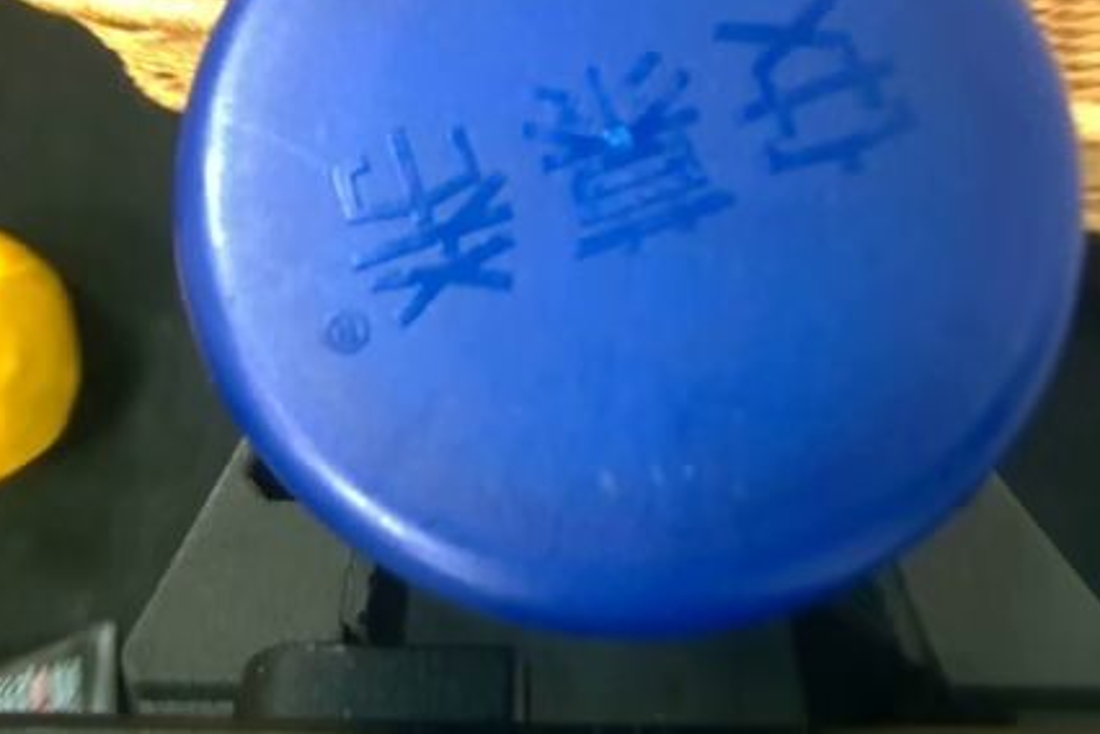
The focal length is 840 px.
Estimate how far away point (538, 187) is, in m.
0.061
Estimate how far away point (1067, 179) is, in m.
0.064
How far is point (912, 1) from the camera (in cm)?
6.5
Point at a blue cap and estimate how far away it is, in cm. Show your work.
Location: (633, 241)
Opposite edges: (179, 219), (1078, 219)
Apparent span = 1078 - 179 = 899 px
Real span ~ 6.8 cm
Distance = focal length * real span / apparent span = 840 * 6.8 / 899 = 6.4 cm
